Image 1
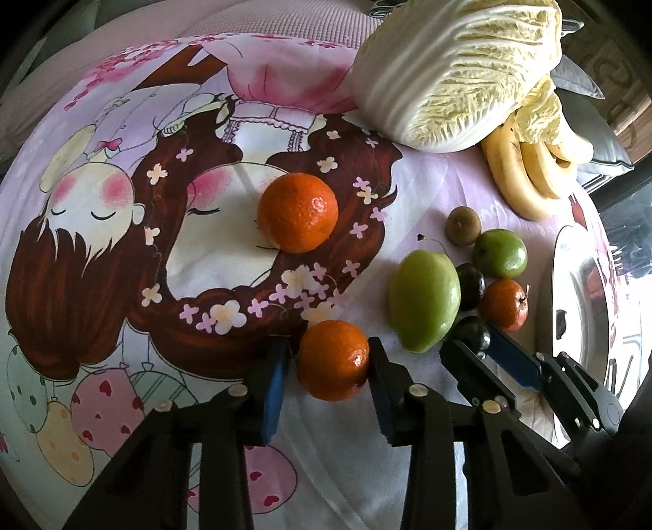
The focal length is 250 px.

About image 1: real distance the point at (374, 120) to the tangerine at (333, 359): 6 in
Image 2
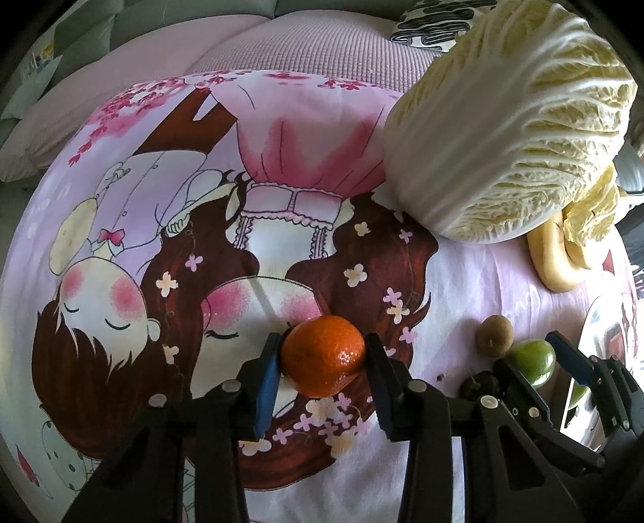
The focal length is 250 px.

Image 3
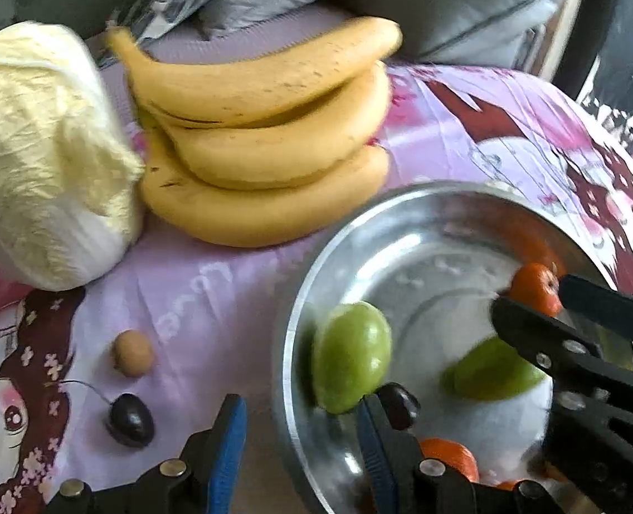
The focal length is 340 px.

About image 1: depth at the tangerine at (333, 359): 4 in
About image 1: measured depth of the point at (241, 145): 5 in
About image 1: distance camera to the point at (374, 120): 6 in
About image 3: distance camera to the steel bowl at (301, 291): 7 in
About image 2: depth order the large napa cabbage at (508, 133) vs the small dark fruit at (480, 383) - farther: the small dark fruit
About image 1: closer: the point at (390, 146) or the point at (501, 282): the point at (501, 282)
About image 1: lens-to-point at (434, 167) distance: 7 in
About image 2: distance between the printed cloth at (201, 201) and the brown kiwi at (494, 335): 8 in
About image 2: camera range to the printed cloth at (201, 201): 6 in
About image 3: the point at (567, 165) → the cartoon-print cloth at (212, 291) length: 14 in
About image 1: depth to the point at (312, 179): 4 in
